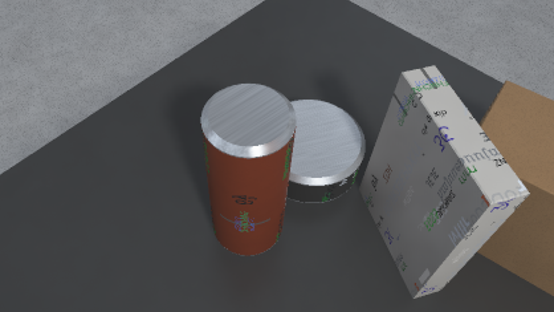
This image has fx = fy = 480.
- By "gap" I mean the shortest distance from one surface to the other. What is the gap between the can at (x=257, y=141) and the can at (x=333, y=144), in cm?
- 1 cm
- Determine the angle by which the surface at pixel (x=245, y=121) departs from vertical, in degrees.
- 90 degrees
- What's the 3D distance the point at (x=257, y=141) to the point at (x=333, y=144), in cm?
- 14 cm
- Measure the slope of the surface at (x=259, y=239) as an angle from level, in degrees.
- 90 degrees
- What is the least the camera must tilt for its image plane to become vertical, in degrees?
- 55 degrees
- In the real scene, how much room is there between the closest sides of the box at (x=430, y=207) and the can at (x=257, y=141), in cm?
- 7 cm
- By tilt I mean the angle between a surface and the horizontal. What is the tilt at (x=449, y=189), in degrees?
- 90 degrees
